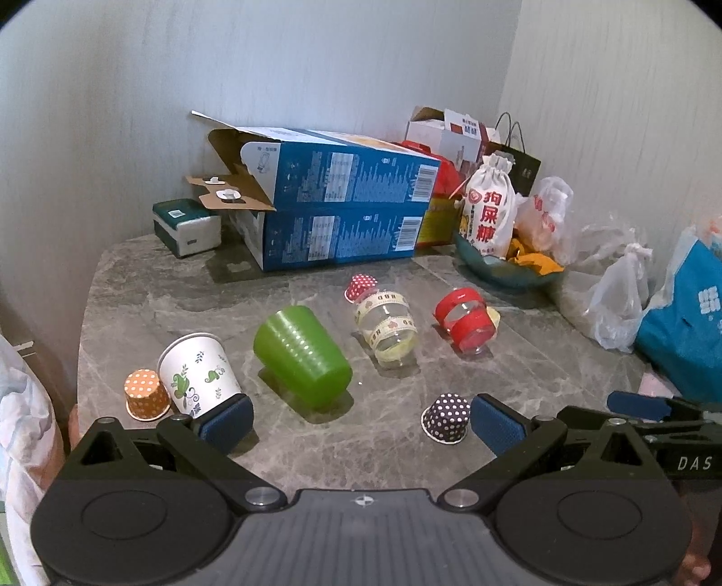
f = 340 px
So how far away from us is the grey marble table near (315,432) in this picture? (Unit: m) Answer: I'd estimate 0.295 metres.
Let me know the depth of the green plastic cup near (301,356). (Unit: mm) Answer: The camera is 295 millimetres from the green plastic cup near (301,356).
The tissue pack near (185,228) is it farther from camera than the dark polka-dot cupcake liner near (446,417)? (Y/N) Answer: Y
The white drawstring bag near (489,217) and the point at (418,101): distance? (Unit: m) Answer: Somewhere around 0.449 metres.
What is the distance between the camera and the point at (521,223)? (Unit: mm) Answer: It's about 623 millimetres away.
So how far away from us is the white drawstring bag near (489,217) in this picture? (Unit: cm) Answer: Close to 55.4 centimetres.
